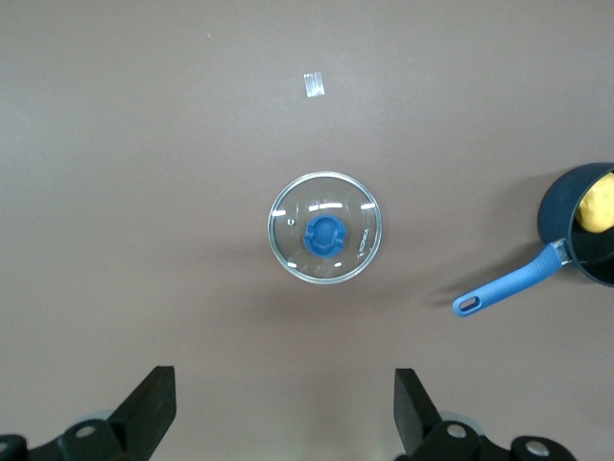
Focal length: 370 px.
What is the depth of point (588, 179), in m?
0.487
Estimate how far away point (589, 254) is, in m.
0.566
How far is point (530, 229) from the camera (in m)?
0.564
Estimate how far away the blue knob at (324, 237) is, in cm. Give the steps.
Actual span ≈ 5.9 cm
Edge pixels: (320, 257), (329, 215)
Span in the image = sqrt((329 - 320)^2 + (257 - 215)^2) = 43 px
Depth = focal length * actual span / span in the image = 370 * 5.9 / 43 = 50.8 cm
